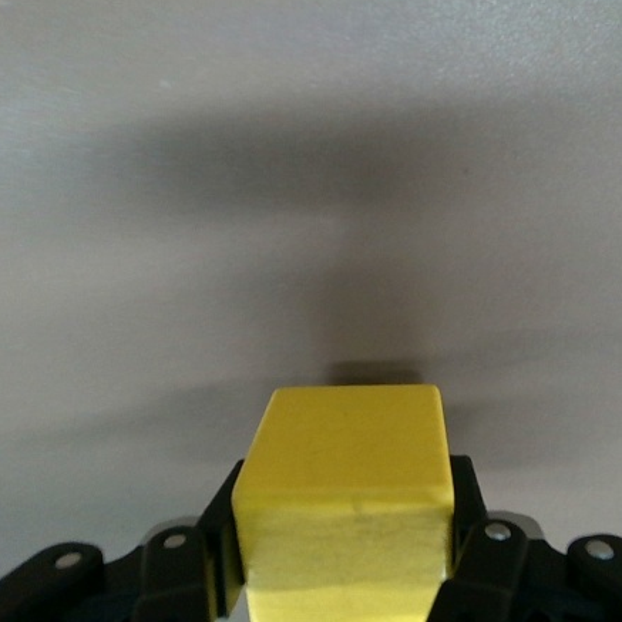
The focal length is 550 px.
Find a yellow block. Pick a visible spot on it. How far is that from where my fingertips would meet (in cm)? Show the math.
Where the fingertips would meet: pixel (353, 483), depth ≈ 16.4 cm
Yellow block: pixel (343, 493), depth ≈ 12.1 cm
Ahead = object depth − fingertip depth = 12.1 − 16.4 = -4.3 cm
Right of the fingertips ≈ 0.1 cm
Down from the fingertips ≈ -1.3 cm
Distance = √(ahead² + right² + down²) = √((-4.3)² + 0.1² + (-1.3)²) = 4.5 cm
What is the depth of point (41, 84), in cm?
15.3
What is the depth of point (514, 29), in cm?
14.1
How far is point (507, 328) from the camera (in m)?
0.170
